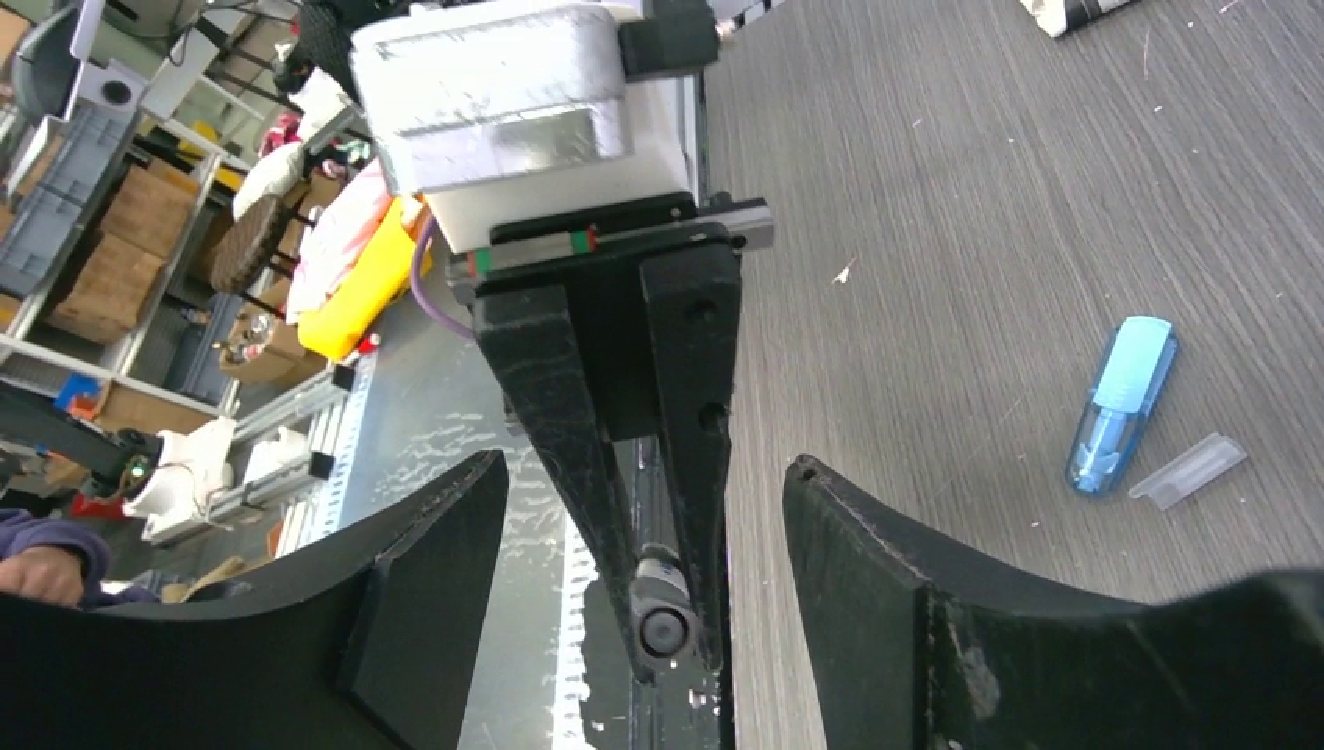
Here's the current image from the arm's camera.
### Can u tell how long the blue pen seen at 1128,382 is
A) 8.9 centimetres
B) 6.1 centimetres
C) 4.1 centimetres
A

